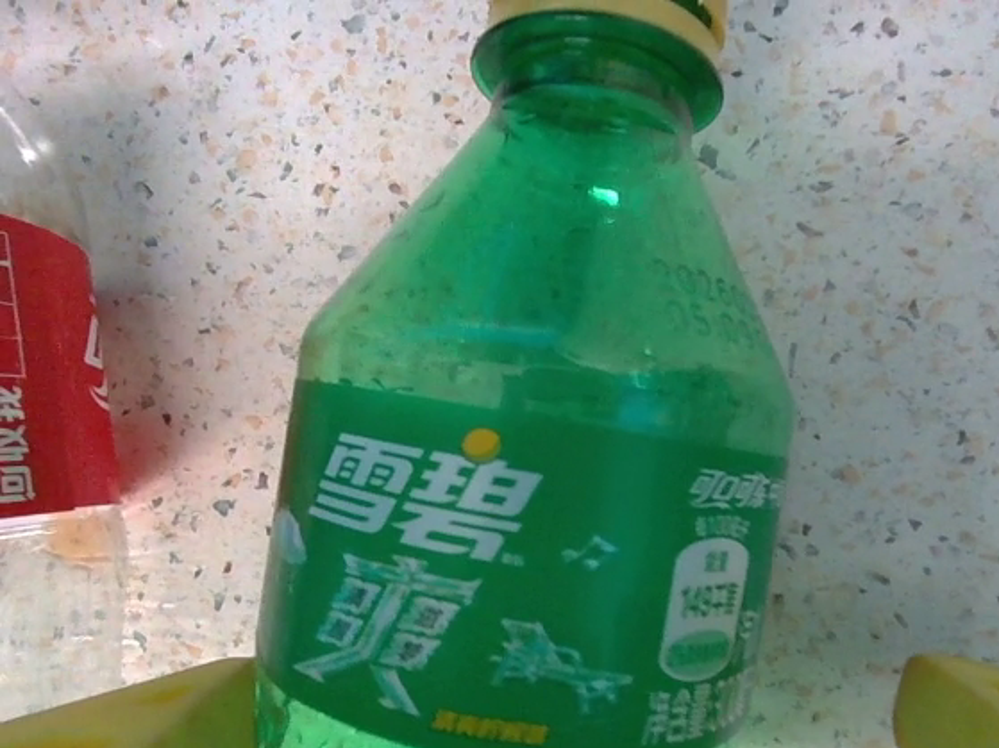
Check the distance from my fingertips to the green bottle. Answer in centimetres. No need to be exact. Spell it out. four centimetres
